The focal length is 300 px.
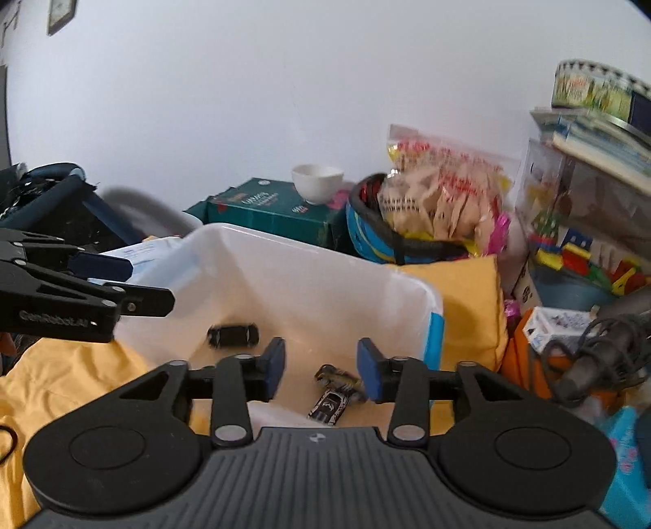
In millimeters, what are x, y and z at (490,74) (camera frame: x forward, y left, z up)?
(430, -326, 390)

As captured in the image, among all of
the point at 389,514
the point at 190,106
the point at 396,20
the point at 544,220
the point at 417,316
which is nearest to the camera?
the point at 389,514

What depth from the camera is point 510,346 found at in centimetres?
37.0

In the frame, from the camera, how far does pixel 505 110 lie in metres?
0.459

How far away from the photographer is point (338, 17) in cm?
46.1

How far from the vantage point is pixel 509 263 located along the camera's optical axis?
0.515 metres

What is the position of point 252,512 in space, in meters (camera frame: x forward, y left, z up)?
(0.036, 0.011, -0.038)

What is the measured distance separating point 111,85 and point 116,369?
962 mm

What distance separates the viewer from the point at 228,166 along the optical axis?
736 mm

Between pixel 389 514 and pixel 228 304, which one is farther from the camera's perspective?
pixel 228 304

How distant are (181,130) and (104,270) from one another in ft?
2.321

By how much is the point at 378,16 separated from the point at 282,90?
10.70 inches

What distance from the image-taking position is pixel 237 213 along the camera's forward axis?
557 millimetres

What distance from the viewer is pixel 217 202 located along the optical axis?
56.8 centimetres

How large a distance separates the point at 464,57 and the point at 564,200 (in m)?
0.355

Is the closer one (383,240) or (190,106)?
(383,240)

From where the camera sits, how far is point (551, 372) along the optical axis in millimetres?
232

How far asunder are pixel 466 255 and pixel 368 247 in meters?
0.171

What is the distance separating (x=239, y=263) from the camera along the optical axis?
0.353 meters

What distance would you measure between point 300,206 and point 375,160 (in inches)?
7.89

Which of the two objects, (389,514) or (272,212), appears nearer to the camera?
(389,514)

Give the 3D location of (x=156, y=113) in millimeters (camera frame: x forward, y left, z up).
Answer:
(703, 493, 473)

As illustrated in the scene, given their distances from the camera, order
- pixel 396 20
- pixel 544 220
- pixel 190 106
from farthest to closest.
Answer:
pixel 190 106 > pixel 396 20 > pixel 544 220
